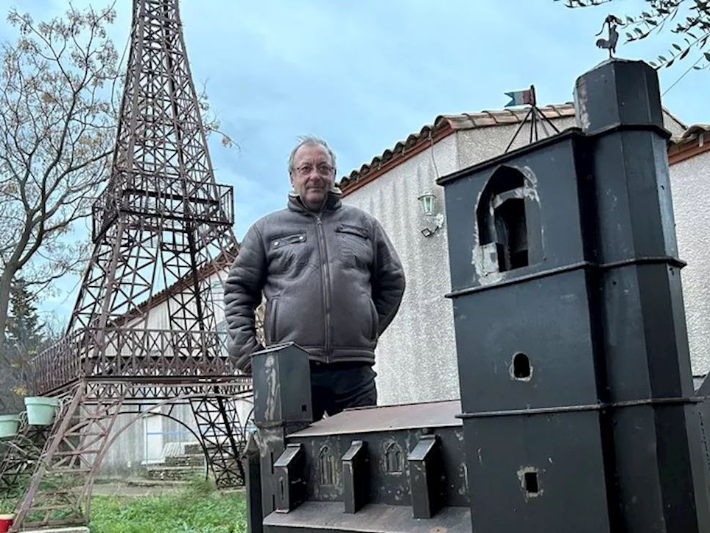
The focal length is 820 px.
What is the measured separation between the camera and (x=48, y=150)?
1759 cm

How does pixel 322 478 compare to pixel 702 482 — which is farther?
pixel 322 478

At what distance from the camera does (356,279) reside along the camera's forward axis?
127 inches

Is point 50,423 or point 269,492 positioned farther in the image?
point 50,423

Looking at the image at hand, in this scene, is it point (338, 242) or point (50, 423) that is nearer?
point (338, 242)

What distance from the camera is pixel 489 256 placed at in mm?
1863

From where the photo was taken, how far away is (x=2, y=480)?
13521 mm

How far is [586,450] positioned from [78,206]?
17842 mm

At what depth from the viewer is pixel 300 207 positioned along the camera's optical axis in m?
3.28

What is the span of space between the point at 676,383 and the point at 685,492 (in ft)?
0.67

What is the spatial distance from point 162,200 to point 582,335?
13170 millimetres

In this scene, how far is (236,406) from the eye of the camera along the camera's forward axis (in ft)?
61.1

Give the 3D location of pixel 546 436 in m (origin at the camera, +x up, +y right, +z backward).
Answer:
(-0.35, 0.39, -1.69)

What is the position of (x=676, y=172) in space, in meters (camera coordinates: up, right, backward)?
(0.89, 3.06, -7.83)

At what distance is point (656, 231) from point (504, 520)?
686mm

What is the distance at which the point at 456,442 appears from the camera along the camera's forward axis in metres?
2.04

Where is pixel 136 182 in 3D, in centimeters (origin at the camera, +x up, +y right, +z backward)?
(145, -378, -1407)

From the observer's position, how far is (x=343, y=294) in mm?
3144

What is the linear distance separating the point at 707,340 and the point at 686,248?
895 millimetres

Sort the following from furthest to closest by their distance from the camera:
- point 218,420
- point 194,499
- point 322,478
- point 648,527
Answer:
point 218,420
point 194,499
point 322,478
point 648,527

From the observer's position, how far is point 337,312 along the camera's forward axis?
3.13 m

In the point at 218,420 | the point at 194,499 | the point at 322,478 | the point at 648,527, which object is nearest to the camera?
the point at 648,527

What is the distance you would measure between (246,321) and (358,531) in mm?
1299
